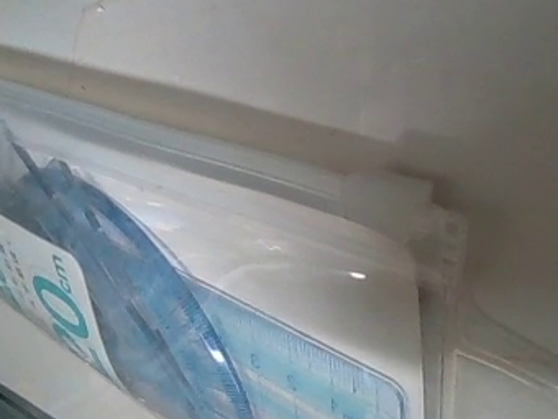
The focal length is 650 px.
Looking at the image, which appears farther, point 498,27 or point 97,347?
point 97,347

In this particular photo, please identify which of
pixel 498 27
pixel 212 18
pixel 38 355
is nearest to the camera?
pixel 498 27

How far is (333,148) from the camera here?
0.295 ft

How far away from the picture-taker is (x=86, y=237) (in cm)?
15.3

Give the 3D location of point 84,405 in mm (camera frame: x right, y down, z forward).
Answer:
(-67, 68, 228)

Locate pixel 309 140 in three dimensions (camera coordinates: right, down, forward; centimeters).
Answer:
(0.5, -1.0, 9.3)

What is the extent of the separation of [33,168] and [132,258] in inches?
1.40

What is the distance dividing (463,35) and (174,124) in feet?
0.198

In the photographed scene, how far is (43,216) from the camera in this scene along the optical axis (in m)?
0.162

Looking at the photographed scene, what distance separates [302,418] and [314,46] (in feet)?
0.240

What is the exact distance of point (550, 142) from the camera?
6.6cm

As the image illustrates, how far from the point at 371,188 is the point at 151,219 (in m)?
0.059

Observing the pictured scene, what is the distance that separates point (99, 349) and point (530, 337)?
12.2cm

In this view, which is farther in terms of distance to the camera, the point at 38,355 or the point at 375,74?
the point at 38,355

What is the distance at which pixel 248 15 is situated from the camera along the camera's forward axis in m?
0.092

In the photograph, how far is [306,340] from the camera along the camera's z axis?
0.112 m

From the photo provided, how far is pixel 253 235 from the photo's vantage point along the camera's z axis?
0.111 m

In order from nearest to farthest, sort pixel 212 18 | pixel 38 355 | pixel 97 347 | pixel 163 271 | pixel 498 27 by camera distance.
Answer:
pixel 498 27 → pixel 212 18 → pixel 163 271 → pixel 97 347 → pixel 38 355

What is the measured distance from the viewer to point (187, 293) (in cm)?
13.5

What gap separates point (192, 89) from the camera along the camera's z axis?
108mm

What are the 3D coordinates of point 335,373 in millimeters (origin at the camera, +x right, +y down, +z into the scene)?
(10, 29, 110)

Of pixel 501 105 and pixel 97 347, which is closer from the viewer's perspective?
pixel 501 105

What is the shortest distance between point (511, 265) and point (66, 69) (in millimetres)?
99
